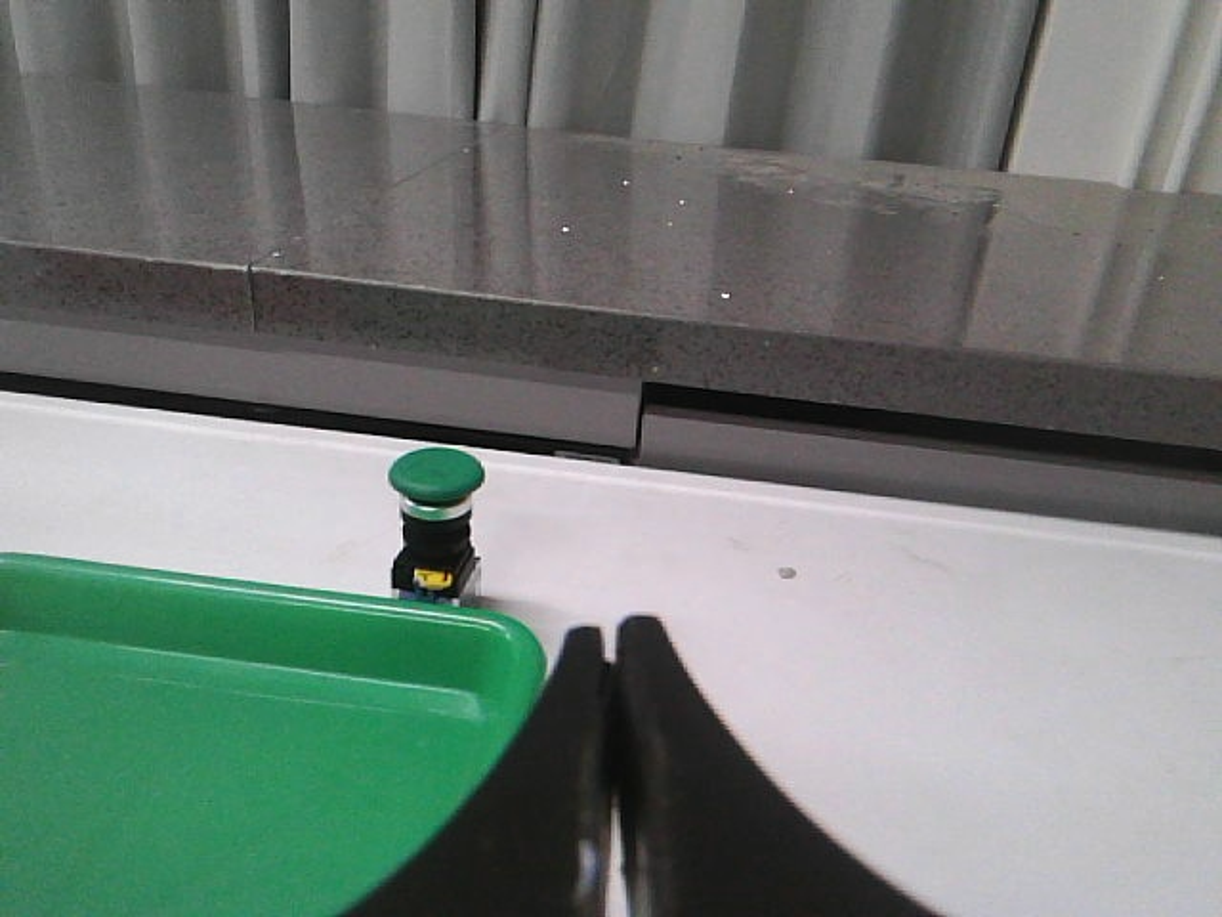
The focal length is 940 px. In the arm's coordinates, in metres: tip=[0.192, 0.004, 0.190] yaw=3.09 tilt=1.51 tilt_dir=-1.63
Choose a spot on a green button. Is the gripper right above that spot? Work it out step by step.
Green button: pixel (434, 522)
Spot straight below the gripper: below the image
Gap right in the image: about -0.064 m
Gap up in the image: about 0.236 m
Image right, in the arm's axes = (cos(yaw), sin(yaw)) = (cos(3.09), sin(3.09)) = (-0.999, 0.052)
Image up, in the arm's axes = (-sin(yaw), cos(yaw)) = (-0.052, -0.999)
Move = gap right * image right + gap up * image up = -0.064 * (-0.999, 0.052) + 0.236 * (-0.052, -0.999) = (0.052, -0.239) m
Target = tip + move = (0.192, 0.004) + (0.052, -0.239) = (0.244, -0.235) m
Distance to move = sqrt(0.052^2 + (-0.239)^2) = 0.245 m
Lined up (within 0.02 m)? 0.245 >= 0.02, so no
